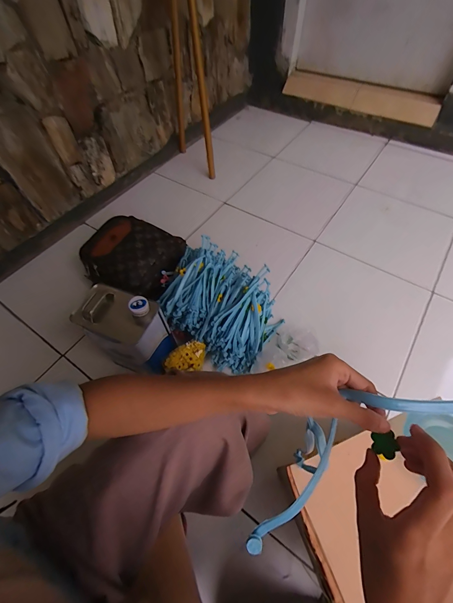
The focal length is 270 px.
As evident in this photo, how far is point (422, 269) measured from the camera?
3.154 feet

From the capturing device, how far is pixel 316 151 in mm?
1295

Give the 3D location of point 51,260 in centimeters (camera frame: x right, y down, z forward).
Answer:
(-60.5, -14.0, 94.6)

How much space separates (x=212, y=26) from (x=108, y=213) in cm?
84.1

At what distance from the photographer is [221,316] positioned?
67.6cm

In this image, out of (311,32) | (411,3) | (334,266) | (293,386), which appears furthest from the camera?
(311,32)

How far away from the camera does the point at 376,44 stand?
115.5 centimetres

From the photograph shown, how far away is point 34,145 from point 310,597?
3.989 feet

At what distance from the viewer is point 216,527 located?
54.8 cm

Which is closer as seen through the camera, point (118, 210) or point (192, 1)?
point (192, 1)

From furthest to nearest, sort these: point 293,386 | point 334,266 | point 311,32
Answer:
1. point 311,32
2. point 334,266
3. point 293,386

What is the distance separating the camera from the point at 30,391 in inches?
9.88

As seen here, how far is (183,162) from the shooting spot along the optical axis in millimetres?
1240

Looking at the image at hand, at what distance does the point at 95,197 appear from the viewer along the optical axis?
1021 mm

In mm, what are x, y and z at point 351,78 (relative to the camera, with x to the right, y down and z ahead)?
(581, -1038, 1276)

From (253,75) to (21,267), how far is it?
1357 millimetres

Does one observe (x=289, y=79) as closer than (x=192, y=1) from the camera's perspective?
No

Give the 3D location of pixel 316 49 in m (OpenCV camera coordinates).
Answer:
(0.405, -1.132, 1.230)

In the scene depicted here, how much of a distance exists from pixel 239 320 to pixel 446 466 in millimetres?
535

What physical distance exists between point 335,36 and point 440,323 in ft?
4.15

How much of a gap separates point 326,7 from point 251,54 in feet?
1.11

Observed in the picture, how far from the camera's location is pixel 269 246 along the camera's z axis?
918mm
